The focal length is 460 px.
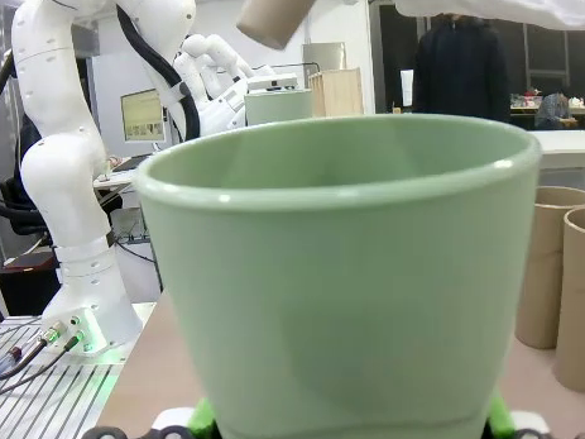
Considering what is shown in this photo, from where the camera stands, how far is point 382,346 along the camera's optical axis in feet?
0.21

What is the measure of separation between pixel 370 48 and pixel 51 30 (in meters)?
5.75

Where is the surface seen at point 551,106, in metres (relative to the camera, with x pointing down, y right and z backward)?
(-1.703, 3.811, -5.821)

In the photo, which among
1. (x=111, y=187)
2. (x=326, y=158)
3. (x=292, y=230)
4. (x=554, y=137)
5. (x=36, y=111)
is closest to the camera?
(x=292, y=230)

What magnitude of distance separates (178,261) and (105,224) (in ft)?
2.59

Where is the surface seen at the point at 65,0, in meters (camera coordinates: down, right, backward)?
(-0.355, -0.375, -0.616)

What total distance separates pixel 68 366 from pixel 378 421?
2.700ft

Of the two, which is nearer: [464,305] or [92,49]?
[464,305]

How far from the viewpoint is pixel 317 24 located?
5626mm

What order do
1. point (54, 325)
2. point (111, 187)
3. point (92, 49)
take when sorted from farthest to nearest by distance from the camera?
point (92, 49)
point (111, 187)
point (54, 325)

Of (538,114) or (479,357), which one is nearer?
(479,357)

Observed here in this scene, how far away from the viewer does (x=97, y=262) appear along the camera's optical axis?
77.0cm

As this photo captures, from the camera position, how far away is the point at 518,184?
2.40 inches

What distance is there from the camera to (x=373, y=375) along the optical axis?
0.07 m

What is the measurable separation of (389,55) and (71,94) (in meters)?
5.81

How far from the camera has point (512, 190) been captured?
0.198ft

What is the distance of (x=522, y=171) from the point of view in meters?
0.06

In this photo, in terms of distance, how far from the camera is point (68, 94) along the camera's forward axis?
0.68 meters

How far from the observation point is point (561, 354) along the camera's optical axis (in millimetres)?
355

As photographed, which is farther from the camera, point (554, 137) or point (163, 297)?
point (554, 137)

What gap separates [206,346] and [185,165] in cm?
4.1

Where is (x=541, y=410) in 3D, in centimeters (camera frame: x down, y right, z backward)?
(17.0, 21.9, -33.5)
